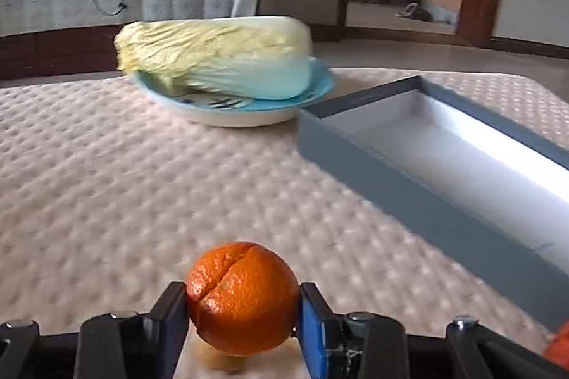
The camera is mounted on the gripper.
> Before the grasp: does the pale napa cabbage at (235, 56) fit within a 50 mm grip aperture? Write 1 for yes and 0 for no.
0
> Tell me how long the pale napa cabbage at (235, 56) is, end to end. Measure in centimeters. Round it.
19 cm
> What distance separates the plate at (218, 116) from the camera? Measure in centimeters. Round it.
41 cm
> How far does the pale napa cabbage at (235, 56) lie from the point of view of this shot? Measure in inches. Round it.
17 in
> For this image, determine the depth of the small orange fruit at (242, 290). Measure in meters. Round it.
0.14 m
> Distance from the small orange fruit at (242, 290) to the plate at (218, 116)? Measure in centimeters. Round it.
29 cm
